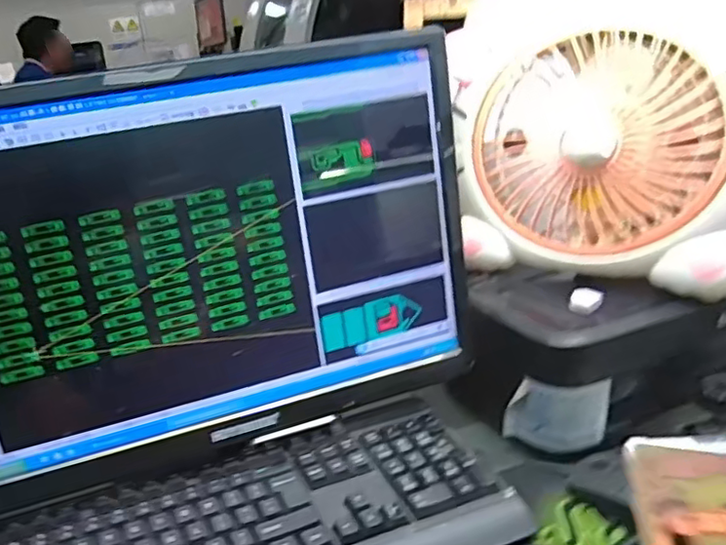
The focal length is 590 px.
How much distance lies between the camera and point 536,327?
528 millimetres

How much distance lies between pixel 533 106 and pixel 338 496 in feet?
1.46

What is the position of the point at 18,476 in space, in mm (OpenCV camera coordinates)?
(-259, 153, 405)

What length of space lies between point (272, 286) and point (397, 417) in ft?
0.57

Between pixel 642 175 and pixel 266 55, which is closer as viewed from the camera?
pixel 266 55

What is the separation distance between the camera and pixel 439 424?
1.762ft

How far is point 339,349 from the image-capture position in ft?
1.67

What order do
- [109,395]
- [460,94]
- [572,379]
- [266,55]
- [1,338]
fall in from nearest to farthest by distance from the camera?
[1,338]
[266,55]
[572,379]
[460,94]
[109,395]

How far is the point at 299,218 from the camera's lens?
0.47 m

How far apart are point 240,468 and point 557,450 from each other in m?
0.27

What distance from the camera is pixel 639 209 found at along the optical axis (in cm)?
54.2

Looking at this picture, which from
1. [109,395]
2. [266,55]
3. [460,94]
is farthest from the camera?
[109,395]

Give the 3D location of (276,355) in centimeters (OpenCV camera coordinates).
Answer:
(-13.6, 12.8, 90.4)

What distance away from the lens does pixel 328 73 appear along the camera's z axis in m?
0.47

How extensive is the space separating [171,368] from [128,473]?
33.2cm

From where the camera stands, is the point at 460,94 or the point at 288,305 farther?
the point at 460,94

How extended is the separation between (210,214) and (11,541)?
289 mm

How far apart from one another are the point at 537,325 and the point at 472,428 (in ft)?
0.44

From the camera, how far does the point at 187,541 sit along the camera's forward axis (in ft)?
1.34

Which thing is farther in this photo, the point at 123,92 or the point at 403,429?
the point at 403,429

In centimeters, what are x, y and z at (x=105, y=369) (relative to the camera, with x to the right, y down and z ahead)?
(-35.6, 13.4, 77.0)

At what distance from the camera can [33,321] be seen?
39.6 cm

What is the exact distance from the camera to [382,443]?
509mm
